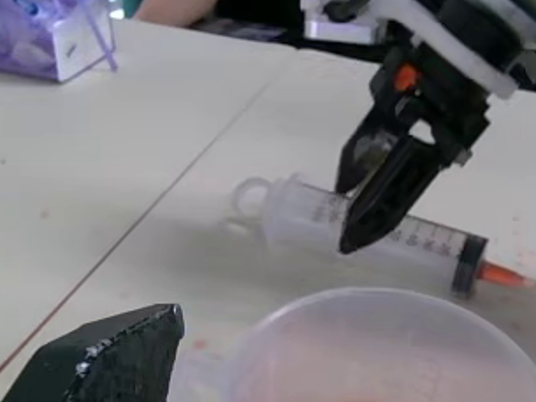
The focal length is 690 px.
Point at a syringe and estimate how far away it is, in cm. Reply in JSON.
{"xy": [299, 215], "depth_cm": 37.7}
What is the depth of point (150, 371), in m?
0.087
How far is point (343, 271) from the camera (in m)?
0.387
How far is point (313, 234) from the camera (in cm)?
38.0
